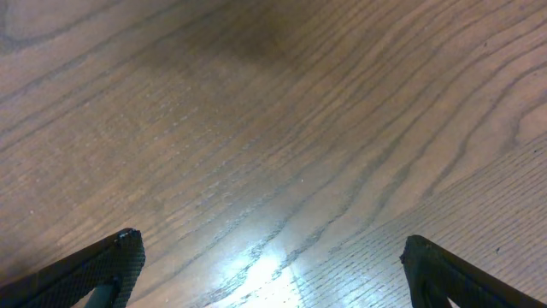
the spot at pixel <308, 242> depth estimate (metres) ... 0.208
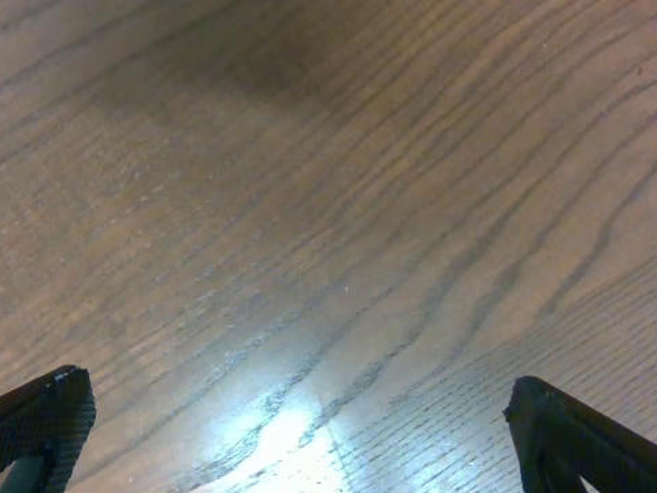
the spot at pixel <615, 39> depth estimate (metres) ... 0.198
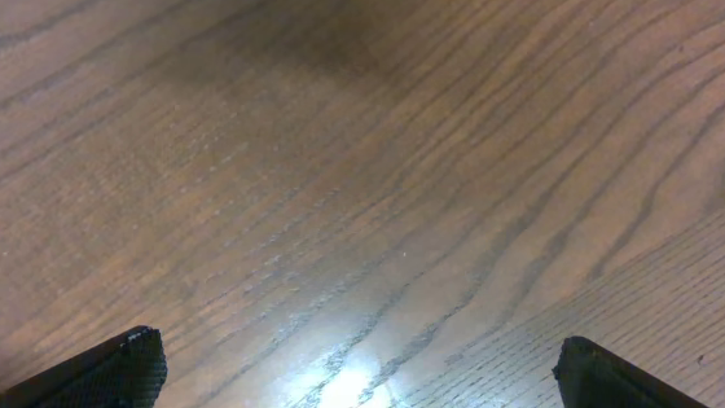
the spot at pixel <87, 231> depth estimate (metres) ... 0.201
